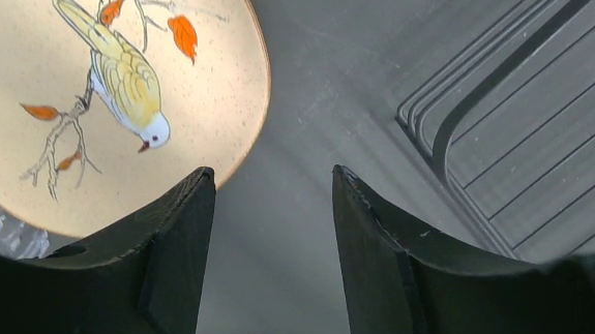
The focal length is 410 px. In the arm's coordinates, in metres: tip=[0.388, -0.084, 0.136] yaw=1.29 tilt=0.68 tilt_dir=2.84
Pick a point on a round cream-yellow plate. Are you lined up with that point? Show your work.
Round cream-yellow plate: pixel (87, 41)
Spot straight below the gripper: (269, 119)
Error right in the picture: about -0.108 m
Error up in the picture: about 0.050 m
Picture right, in the arm's axes = (cos(yaw), sin(yaw)) = (cos(1.29), sin(1.29)) = (0.277, 0.961)
Picture up, in the arm's axes = (-sin(yaw), cos(yaw)) = (-0.961, 0.277)
Move = error right * picture right + error up * picture up = -0.108 * (0.277, 0.961) + 0.050 * (-0.961, 0.277) = (-0.078, -0.090) m
Target = tip + move = (0.388, -0.084) + (-0.078, -0.090) = (0.310, -0.174) m
Distance to move = sqrt((-0.078)^2 + (-0.090)^2) = 0.119 m
Lined up (within 0.02 m)? 0.119 >= 0.02, so no
